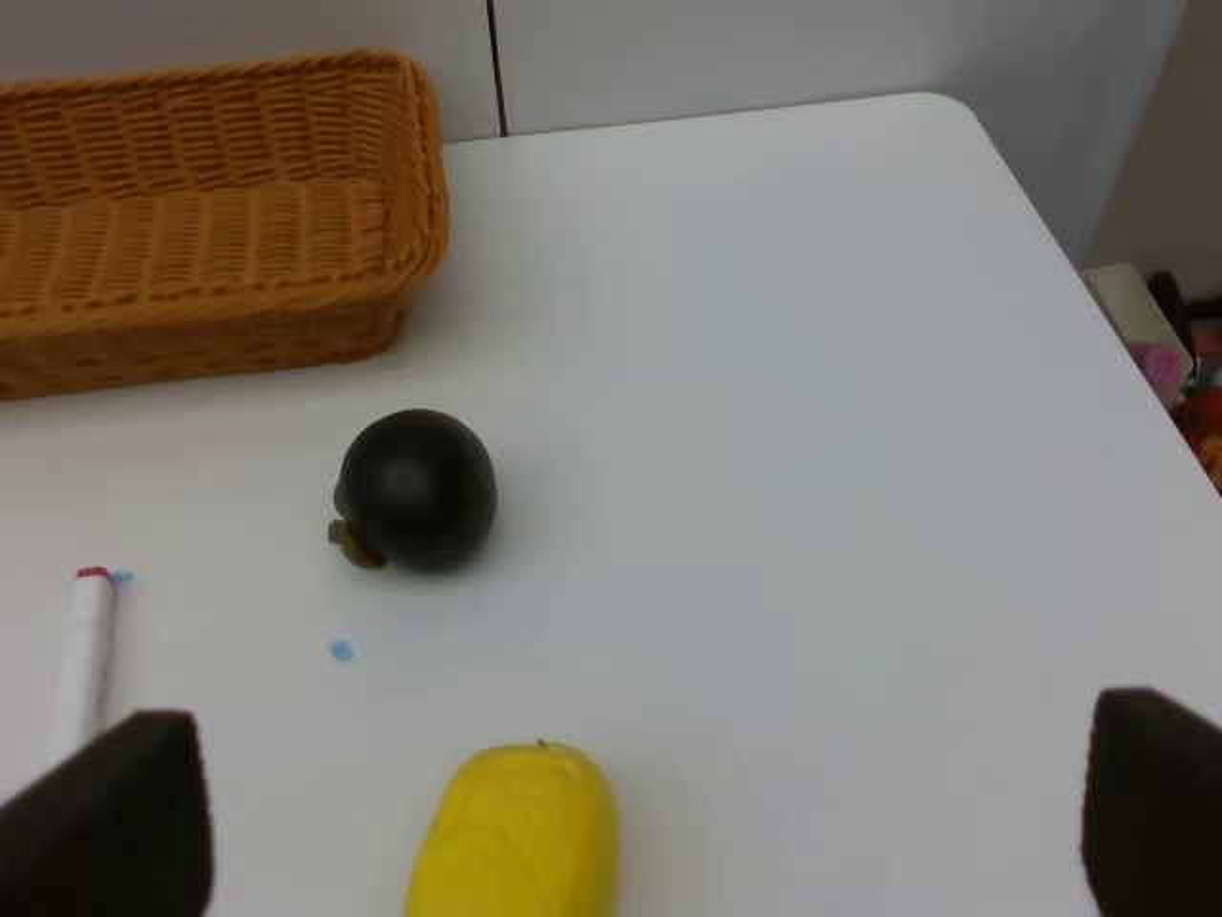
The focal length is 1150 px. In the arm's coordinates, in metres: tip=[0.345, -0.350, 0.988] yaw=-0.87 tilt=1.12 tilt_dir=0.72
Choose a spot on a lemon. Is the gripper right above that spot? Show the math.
Lemon: at (518, 831)
Spot straight below the gripper: below the picture
Gap right in the picture: about -0.040 m
Gap up in the picture: about 0.085 m
Picture right, in the arm's axes = (cos(yaw), sin(yaw)) = (cos(-0.87), sin(-0.87)) = (0.645, -0.764)
Picture up, in the arm's axes = (-sin(yaw), cos(yaw)) = (0.764, 0.645)
Move = gap right * picture right + gap up * picture up = -0.040 * (0.645, -0.764) + 0.085 * (0.764, 0.645) = (0.039, 0.085) m
Goal = tip + move = (0.345, -0.350) + (0.039, 0.085) = (0.384, -0.265) m
Distance to move = sqrt(0.039^2 + 0.085^2) = 0.094 m
Lined up (within 0.02 m)? 0.094 >= 0.02, so no
